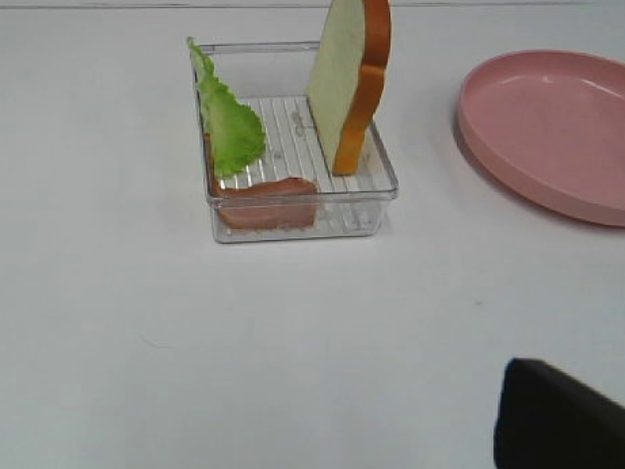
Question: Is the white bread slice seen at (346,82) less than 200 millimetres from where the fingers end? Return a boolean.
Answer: false

